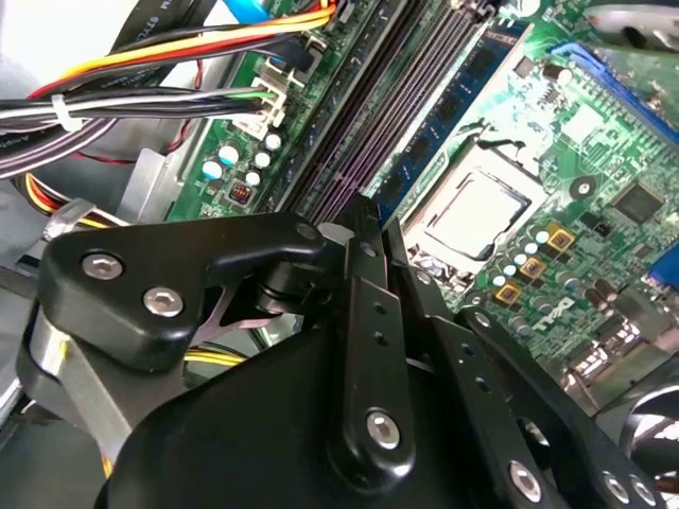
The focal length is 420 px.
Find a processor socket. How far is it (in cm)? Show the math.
Position in the image: (486, 196)
Endpoints: (432, 255), (514, 165)
Apparent span = √((514 − 432)² + (255 − 165)²) = 122 px
Physical span ≈ 5.4 cm
Distance = focal length × physical span / apparent span = 420 × 5.4 / 122 = 18.6 cm
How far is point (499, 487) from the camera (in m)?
0.064
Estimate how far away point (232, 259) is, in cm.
9.4
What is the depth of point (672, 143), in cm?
18.2
